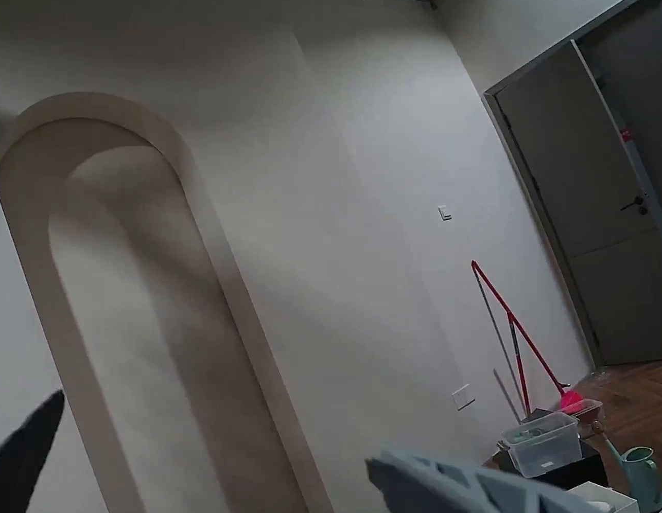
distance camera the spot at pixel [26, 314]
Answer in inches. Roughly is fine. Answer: About 56 in.
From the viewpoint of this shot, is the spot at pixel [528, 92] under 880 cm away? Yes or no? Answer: yes
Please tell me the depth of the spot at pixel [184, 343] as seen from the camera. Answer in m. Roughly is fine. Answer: Estimated at 1.91 m.
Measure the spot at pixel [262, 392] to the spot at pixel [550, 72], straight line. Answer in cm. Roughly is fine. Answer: Around 292 cm, point to point.
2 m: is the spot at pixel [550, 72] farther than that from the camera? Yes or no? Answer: yes
